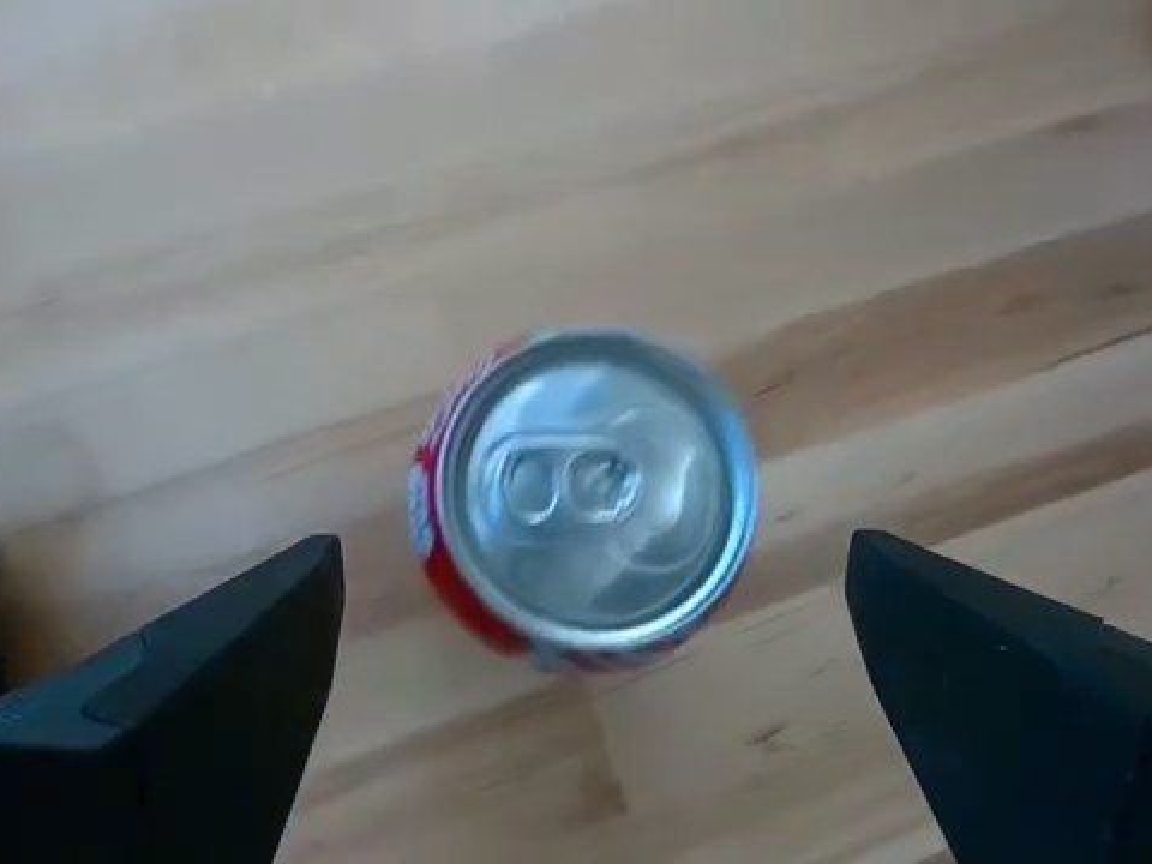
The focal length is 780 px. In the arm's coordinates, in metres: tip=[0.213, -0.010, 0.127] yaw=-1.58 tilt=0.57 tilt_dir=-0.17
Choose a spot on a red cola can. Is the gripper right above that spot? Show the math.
Red cola can: at (582, 476)
Where the gripper would land: (573, 579)
Error right in the picture ≈ 0.001 m
Error up in the picture ≈ 0.017 m
Picture right, in the arm's axes = (cos(yaw), sin(yaw)) = (cos(-1.58), sin(-1.58)) = (-0.009, -1.000)
Picture up, in the arm's axes = (-sin(yaw), cos(yaw)) = (1.000, -0.009)
Move = error right · picture right + error up · picture up = 0.001 · (-0.009, -1.000) + 0.017 · (1.000, -0.009) = (0.017, -0.001) m
Goal = tip + move = (0.213, -0.010) + (0.017, -0.001) = (0.230, -0.011) m
Length of the move = √(0.017² + (-0.001)²) = 0.017 m
Lined up (within 0.02 m)? 0.017 < 0.02, so yes
